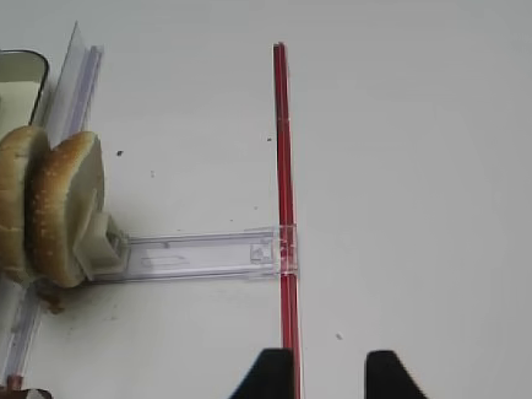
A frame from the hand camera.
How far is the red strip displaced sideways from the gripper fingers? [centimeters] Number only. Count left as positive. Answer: 2.0
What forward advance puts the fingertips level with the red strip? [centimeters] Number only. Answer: 17.9
